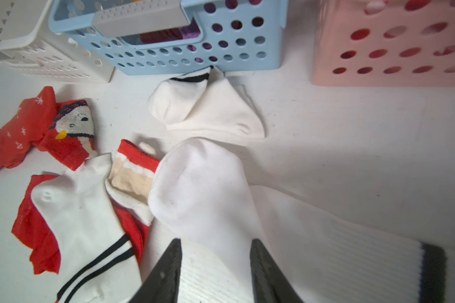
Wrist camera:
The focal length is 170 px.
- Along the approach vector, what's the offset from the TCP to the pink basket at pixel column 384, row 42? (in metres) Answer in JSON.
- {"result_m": 0.047}
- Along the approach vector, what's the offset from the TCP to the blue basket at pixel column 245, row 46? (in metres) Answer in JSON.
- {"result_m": 0.094}
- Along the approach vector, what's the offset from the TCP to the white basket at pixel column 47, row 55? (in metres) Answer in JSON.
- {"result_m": 0.146}
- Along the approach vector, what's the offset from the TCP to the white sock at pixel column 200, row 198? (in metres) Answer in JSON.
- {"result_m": 0.051}
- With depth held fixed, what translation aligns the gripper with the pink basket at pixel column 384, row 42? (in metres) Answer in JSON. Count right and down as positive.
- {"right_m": 0.094, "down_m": -0.096}
